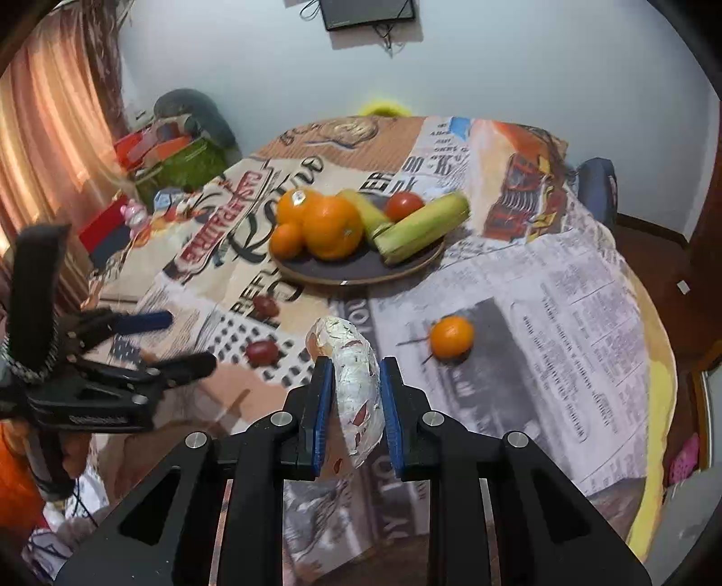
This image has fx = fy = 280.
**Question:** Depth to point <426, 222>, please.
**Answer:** About 25.5 cm.

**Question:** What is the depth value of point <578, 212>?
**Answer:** About 28.7 cm.

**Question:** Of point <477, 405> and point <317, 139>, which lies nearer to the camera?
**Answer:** Point <477, 405>.

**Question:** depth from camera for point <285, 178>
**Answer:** About 44.8 cm.

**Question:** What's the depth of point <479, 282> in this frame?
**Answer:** About 23.9 cm.

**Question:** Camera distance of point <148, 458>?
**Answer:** About 14.7 cm.

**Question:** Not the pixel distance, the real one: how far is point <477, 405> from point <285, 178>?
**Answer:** About 44.7 cm.

